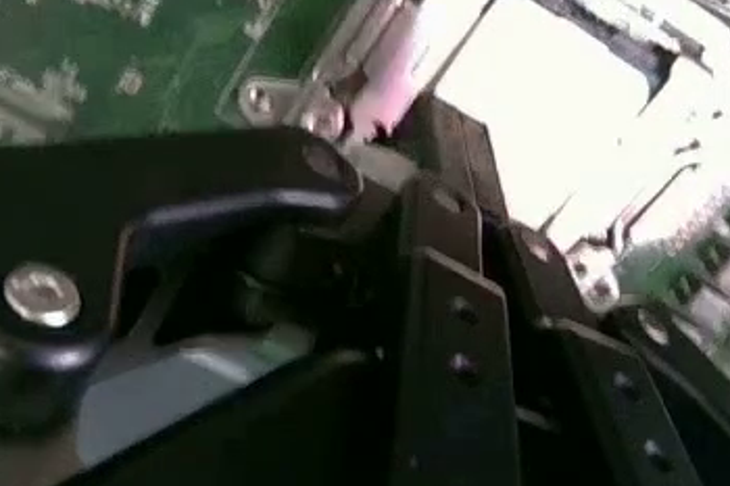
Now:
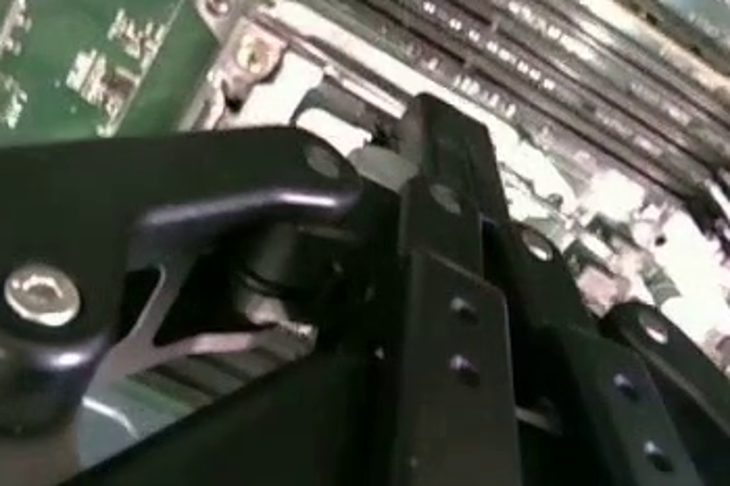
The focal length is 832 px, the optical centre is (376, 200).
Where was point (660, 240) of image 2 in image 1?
out of view
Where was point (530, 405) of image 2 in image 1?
on the gripper
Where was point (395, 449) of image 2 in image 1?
on the gripper
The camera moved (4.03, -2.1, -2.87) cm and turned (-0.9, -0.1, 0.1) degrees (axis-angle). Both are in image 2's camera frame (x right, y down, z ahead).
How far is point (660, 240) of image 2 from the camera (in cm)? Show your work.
In image 1: out of view, so can't triangulate
Depth by eye: about 21.4 cm
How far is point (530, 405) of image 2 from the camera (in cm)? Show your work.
In image 1: it moves with the camera, so can't triangulate
Depth by eye: about 9.6 cm
